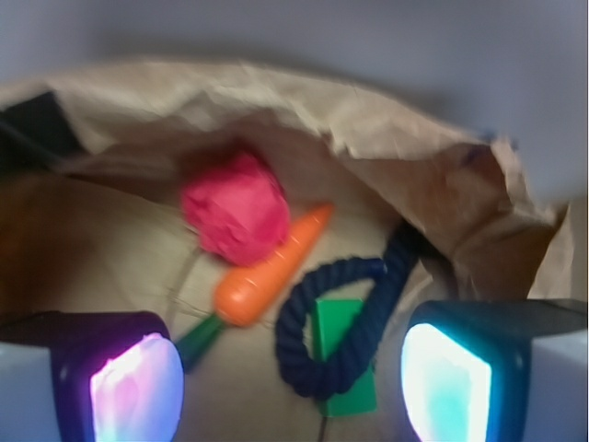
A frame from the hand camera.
Question: What's the distance to the green block @ <352, 401> from the camera position?
Answer: 155mm

Question: Is the orange toy carrot @ <271, 272> less than 370mm away from where the picture was taken? Return a boolean.
Answer: true

Question: does the red paper @ <234, 209> exceed 200mm in distance from the camera
Return a boolean.
Answer: false

Question: checking depth order, the spot at pixel <167, 110> or the spot at pixel <371, 315> nearer the camera?
Answer: the spot at pixel <167, 110>

Question: Is the gap between the camera and the spot at pixel <337, 377> smaller than 70mm? Return a boolean.
Answer: false

Question: Which one's nearer, the spot at pixel <316, 326> or the spot at pixel <168, 66>?
Answer: the spot at pixel <168, 66>

Question: Can you tell how far the spot at pixel <209, 334> is from the camera?
Answer: 153mm

Question: For this image, determine the depth of the spot at pixel <129, 249>.
Answer: 173mm

